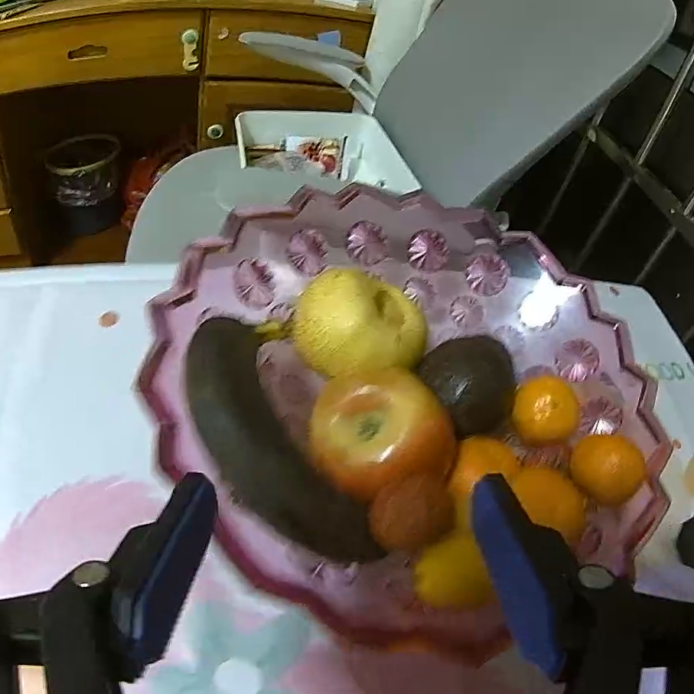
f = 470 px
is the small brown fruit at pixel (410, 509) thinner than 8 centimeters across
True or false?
True

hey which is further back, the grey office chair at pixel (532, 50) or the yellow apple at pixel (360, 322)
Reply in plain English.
It would be the grey office chair.

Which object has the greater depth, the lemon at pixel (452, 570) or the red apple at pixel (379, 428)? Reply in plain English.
The red apple, it's more distant.

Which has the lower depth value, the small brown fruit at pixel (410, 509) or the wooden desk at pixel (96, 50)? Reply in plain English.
The small brown fruit, I think.

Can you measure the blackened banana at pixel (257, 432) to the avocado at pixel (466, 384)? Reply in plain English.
The distance is about 11 centimeters.

